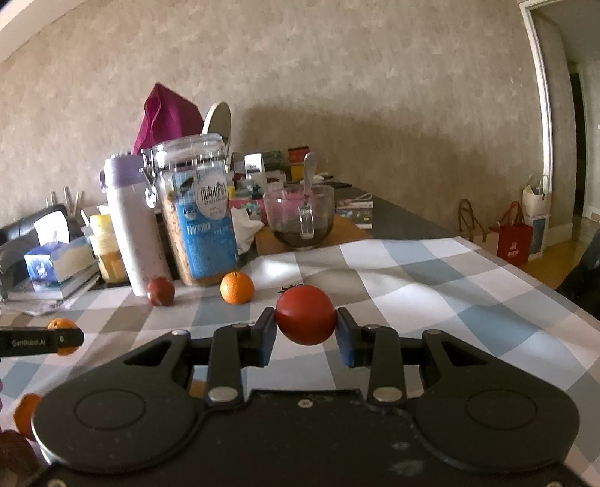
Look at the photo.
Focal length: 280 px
Please report the distance between the lens and the jar at column 199, row 210. -> Roughly 317 millimetres
How far does the small mandarin at column 237, row 287 lie from the point of view of this shot? -> Roughly 296 millimetres
does the camera sit more than 56 millimetres from the tomato at column 306, row 315
Yes or no? -> Yes
distance from camera to the surface at column 518, row 208? -> Roughly 1603 millimetres
I need to know if the surface at column 334, row 143 is closer than 600 millimetres to the camera. Yes or no? -> No
For the surface at column 470, row 118 and the surface at column 332, row 318, whose distance to the camera is larger? -> The surface at column 470, row 118
how about the surface at column 418, row 294, is it farther than 500 millimetres from the camera
Yes or no? -> No
How far does the surface at column 391, row 57 lie from the point of view of this shot? -> Roughly 1270 millimetres
